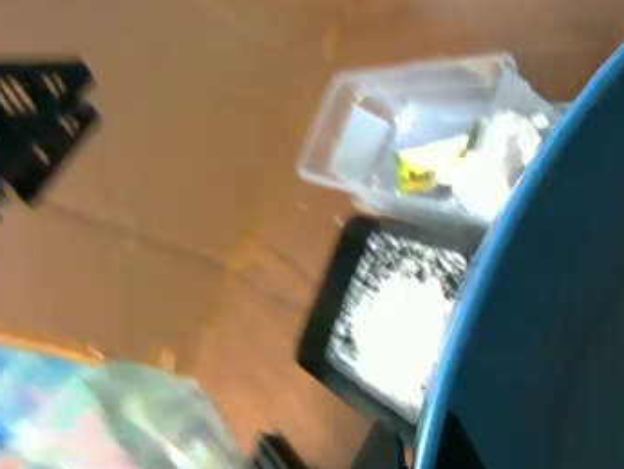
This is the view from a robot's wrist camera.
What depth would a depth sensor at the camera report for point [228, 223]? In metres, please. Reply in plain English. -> About 1.069 m from the camera.
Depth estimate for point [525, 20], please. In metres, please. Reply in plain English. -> It's about 0.610 m away.
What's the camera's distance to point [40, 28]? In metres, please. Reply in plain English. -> It's about 0.903 m away.
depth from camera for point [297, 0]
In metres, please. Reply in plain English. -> Estimated at 1.040 m.
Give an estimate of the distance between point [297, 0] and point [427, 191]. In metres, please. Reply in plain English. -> Roughly 0.569 m in a straight line.
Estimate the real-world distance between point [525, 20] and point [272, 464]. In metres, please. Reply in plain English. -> roughly 0.587 m
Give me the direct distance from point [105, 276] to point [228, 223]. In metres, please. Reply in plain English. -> They're about 0.214 m apart.
